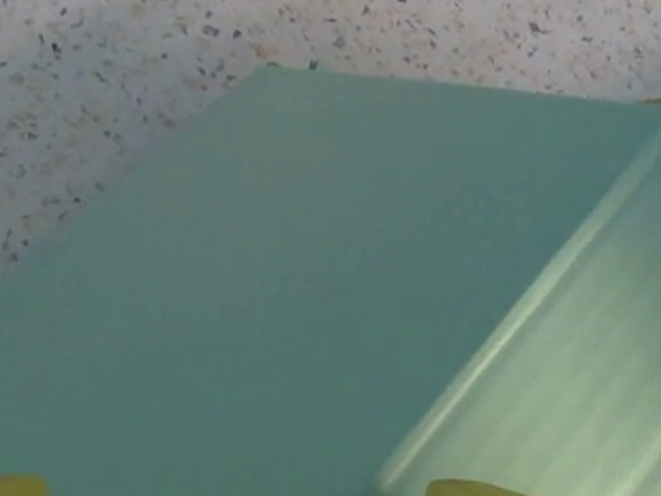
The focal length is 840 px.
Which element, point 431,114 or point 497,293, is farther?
point 431,114

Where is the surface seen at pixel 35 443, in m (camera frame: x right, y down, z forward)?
(-0.048, 0.032, 0.131)

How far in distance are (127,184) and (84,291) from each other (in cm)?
4.9

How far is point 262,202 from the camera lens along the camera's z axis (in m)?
0.165

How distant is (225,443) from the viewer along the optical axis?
0.112 m

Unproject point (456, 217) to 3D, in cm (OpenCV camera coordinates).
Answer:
(1.9, -0.5, 13.0)

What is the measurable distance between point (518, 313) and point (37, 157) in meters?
0.145

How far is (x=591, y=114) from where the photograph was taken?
0.136m

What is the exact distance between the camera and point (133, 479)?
0.113 m

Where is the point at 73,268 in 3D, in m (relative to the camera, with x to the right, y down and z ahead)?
(-0.058, 0.005, 0.182)

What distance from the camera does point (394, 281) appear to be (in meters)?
0.124

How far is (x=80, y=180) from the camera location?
213mm

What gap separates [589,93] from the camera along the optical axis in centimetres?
28.8

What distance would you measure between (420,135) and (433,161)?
0.011 metres

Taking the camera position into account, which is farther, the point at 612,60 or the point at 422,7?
the point at 612,60

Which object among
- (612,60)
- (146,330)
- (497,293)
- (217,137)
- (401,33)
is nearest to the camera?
(497,293)

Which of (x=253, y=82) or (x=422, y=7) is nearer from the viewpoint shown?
(x=253, y=82)

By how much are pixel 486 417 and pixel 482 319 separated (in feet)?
0.041

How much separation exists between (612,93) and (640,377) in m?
0.195

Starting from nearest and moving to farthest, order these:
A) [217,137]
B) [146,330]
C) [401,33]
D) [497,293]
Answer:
[497,293] < [146,330] < [217,137] < [401,33]

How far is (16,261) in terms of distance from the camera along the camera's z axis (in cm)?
20.3

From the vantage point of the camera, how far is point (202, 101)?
0.230 metres

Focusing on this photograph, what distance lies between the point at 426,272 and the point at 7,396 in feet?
0.264
